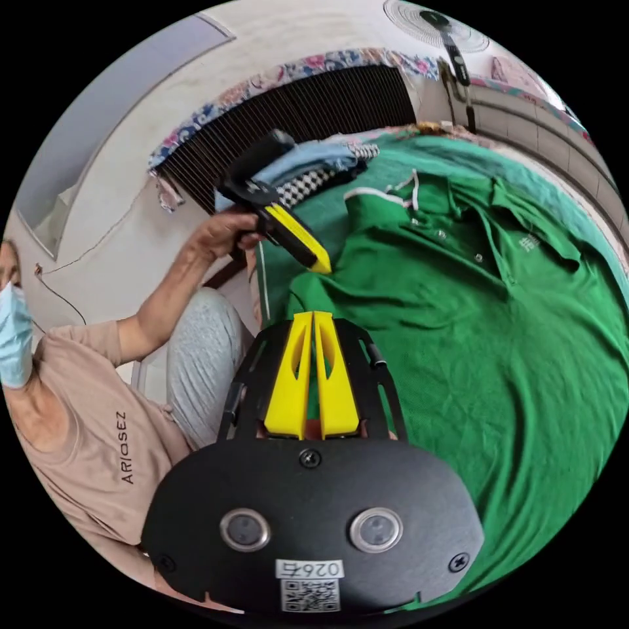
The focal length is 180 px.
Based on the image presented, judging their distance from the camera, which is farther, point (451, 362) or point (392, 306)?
point (392, 306)

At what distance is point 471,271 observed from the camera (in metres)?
0.185

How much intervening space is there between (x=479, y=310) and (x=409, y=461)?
22.0 centimetres

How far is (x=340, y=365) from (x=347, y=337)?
19 mm

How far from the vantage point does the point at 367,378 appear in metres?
0.075

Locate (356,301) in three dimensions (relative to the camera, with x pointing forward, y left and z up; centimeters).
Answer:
(22.5, -5.2, 2.1)

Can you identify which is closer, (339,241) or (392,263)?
(392,263)

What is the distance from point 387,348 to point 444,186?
0.361m

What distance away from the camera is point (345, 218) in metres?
0.357

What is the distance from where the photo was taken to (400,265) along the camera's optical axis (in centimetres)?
22.8

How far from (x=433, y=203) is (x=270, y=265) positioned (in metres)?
0.350

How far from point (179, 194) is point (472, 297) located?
128.9 centimetres

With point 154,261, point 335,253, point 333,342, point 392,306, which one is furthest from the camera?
point 154,261

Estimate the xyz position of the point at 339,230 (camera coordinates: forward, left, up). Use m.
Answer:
(0.342, -0.049, 0.174)

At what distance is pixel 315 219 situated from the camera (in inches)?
15.70

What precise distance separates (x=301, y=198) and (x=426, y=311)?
451 millimetres

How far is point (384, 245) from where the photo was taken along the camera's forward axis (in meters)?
0.243

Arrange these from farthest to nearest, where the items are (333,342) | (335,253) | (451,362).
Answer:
1. (335,253)
2. (451,362)
3. (333,342)

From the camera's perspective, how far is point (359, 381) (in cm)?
7.4

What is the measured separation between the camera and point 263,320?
0.994ft

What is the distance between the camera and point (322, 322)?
4.28 inches

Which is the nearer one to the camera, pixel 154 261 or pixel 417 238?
pixel 417 238

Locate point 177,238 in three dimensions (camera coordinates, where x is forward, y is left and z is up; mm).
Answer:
(955, 908, 525)
